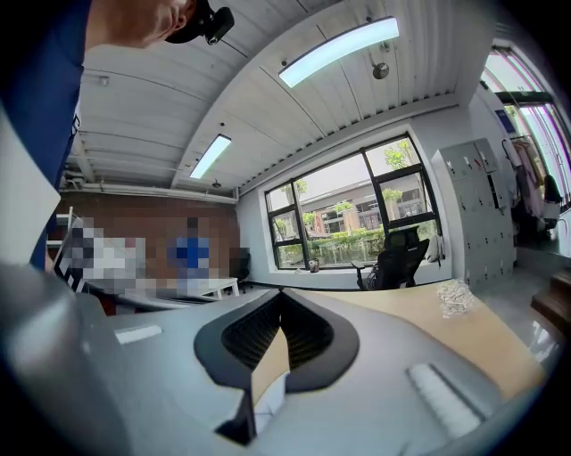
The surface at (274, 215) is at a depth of 3.394 meters.
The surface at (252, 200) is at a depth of 3.541 meters.
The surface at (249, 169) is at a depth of 2.888 meters.
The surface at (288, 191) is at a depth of 3.163 meters.
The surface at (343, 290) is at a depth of 2.084 meters.
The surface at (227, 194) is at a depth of 3.772 meters.
